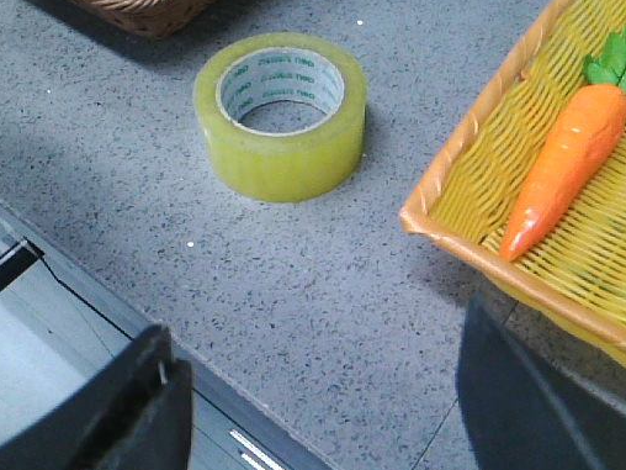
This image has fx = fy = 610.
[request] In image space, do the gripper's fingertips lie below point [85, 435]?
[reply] no
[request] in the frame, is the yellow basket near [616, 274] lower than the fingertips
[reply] no
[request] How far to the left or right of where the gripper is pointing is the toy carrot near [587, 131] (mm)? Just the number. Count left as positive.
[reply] -162
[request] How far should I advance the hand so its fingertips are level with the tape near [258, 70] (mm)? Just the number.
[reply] 325
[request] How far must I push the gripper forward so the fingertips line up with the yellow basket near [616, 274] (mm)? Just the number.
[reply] 213
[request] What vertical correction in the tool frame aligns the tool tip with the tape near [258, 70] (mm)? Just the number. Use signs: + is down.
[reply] -6
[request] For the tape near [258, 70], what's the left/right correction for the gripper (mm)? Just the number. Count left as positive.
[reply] 40
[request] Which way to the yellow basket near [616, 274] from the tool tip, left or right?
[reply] right
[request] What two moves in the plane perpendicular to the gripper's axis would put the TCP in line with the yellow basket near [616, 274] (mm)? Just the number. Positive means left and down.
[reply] [-170, 91]
